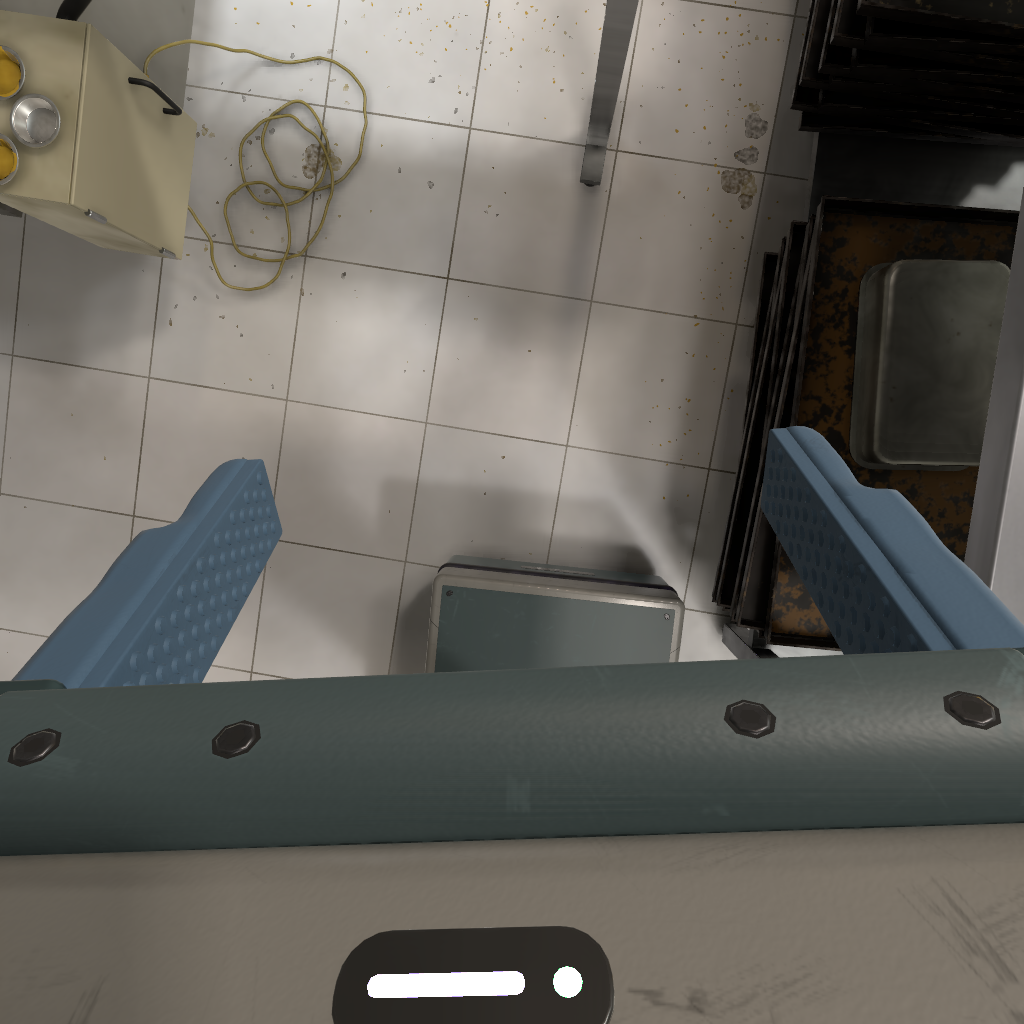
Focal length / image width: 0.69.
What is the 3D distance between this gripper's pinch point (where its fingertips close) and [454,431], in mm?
1303

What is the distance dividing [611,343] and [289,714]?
1.41 m

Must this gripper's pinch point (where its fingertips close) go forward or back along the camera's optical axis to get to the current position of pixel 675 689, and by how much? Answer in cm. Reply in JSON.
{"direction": "back", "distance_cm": 9.0}

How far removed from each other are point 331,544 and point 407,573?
0.17m

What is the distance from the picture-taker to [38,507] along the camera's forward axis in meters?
1.50

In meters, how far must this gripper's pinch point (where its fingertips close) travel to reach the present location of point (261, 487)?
0.06

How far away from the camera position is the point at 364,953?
0.05 metres

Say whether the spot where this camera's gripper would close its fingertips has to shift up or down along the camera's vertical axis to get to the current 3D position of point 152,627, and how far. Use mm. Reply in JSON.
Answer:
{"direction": "down", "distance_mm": 25}

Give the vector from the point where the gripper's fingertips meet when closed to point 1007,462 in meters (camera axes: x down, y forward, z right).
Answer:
(-0.033, 0.416, 0.397)

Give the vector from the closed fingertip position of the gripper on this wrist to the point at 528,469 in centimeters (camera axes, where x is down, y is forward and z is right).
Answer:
(-7.9, 128.9, 3.3)

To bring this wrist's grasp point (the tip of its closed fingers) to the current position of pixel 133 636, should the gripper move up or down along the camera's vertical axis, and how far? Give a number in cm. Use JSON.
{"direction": "down", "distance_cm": 2.5}

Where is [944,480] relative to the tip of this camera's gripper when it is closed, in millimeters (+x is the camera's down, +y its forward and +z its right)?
(-37, 830, 595)

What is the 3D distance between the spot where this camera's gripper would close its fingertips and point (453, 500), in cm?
130.7

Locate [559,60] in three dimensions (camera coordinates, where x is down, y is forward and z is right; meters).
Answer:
(-0.862, 1.378, 0.091)

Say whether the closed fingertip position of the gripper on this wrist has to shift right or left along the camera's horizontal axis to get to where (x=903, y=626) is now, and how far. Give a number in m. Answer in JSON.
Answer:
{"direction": "right", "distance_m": 0.054}

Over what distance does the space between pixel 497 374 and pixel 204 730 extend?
4.581ft

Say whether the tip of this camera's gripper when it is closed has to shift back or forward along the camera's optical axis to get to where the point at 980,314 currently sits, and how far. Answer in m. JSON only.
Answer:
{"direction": "forward", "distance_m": 0.750}

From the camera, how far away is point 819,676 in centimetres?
7.4

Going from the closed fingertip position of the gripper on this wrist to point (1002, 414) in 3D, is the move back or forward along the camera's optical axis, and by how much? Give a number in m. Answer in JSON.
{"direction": "forward", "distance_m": 0.427}

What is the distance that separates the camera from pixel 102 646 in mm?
106
